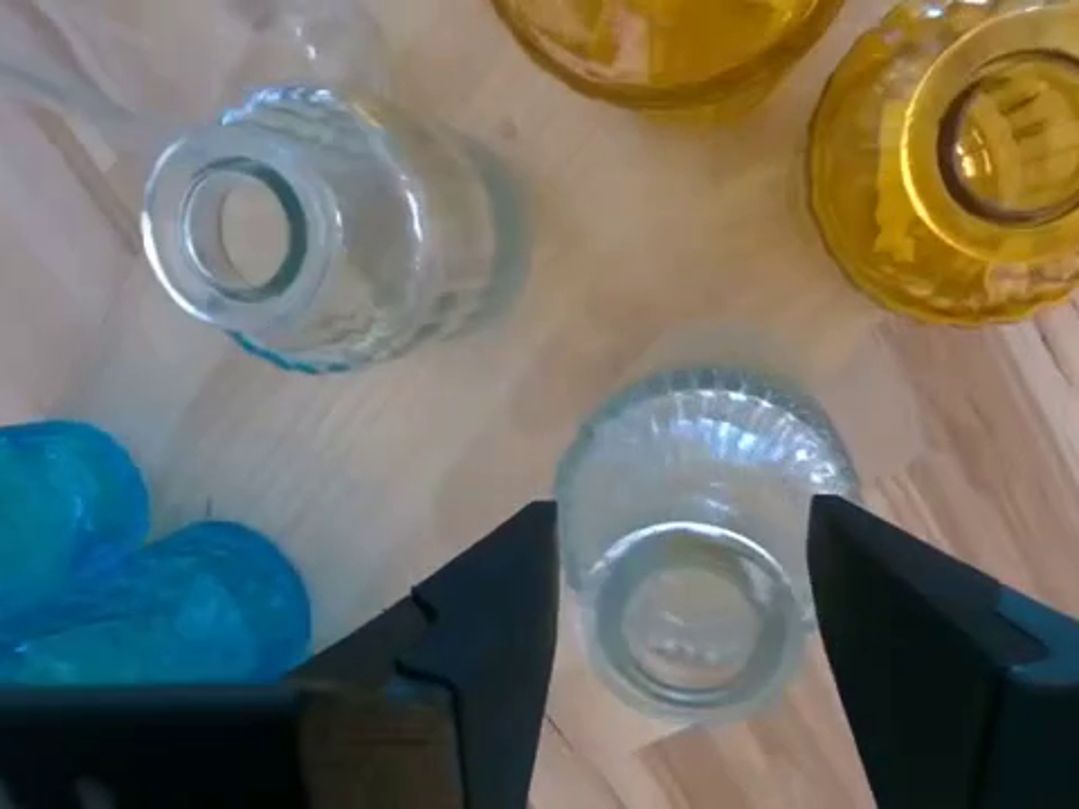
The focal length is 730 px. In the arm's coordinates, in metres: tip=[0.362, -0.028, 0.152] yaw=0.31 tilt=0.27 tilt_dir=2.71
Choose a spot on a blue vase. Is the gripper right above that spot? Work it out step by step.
Blue vase: pixel (14, 504)
Going straight down, the gripper lands at: (736, 377)
Offset right in the image: about -0.205 m
Offset up in the image: about -0.029 m
Image right, in the arm's axes = (cos(yaw), sin(yaw)) = (cos(0.31), sin(0.31)) = (0.952, 0.305)
Image up, in the arm's axes = (-sin(yaw), cos(yaw)) = (-0.305, 0.952)
Move = offset right * image right + offset up * image up = -0.205 * (0.952, 0.305) + (-0.029) * (-0.305, 0.952) = (-0.186, -0.090) m
Goal = tip + move = (0.362, -0.028) + (-0.186, -0.090) = (0.176, -0.118) m
Length of the move = sqrt((-0.186)^2 + (-0.090)^2) = 0.207 m
Lined up (within 0.02 m)? 0.207 >= 0.02, so no
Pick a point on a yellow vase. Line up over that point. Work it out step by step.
Yellow vase: pixel (990, 149)
Going straight down, the gripper lands at: (736, 377)
Offset right in the image: about 0.042 m
Offset up in the image: about 0.056 m
Image right, in the arm's axes = (cos(yaw), sin(yaw)) = (cos(0.31), sin(0.31)) = (0.952, 0.305)
Image up, in the arm's axes = (-sin(yaw), cos(yaw)) = (-0.305, 0.952)
Move = offset right * image right + offset up * image up = 0.042 * (0.952, 0.305) + 0.056 * (-0.305, 0.952) = (0.023, 0.066) m
Goal = tip + move = (0.362, -0.028) + (0.023, 0.066) = (0.385, 0.038) m
Length of the move = sqrt(0.023^2 + 0.066^2) = 0.070 m
Lined up to begin with (within 0.02 m)? 0.070 >= 0.02, so no
